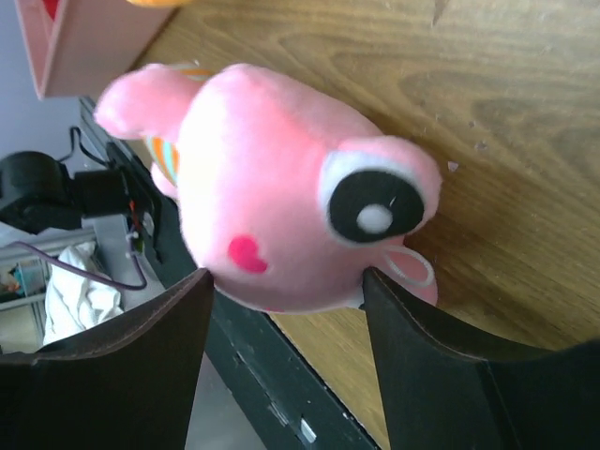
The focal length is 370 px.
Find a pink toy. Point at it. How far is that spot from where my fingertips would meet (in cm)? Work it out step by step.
Where the fingertips would meet: at (287, 275), depth ≈ 14.9 cm
Pink toy: at (298, 197), depth ≈ 11.7 cm
Forward = object depth - fingertip depth = 11.7 - 14.9 = -3.2 cm
Right of the fingertips ≈ 0.5 cm
Down from the fingertips ≈ -2.9 cm
Total distance = sqrt(forward^2 + right^2 + down^2) = sqrt((-3.2)^2 + 0.5^2 + (-2.9)^2) = 4.3 cm
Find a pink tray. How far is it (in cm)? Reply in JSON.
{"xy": [97, 37], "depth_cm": 31.3}
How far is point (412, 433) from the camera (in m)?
0.085
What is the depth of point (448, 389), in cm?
6.4
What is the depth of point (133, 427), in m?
0.079
